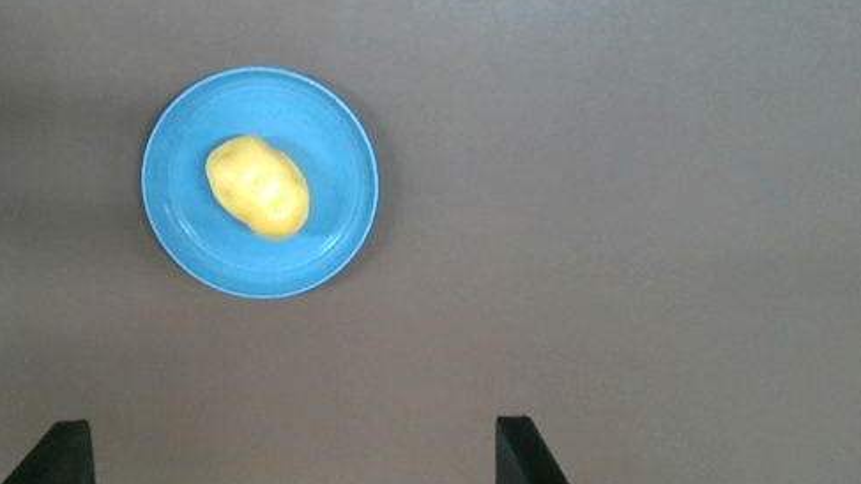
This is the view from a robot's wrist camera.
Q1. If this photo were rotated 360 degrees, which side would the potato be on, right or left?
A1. Left.

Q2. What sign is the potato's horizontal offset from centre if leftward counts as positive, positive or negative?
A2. Positive.

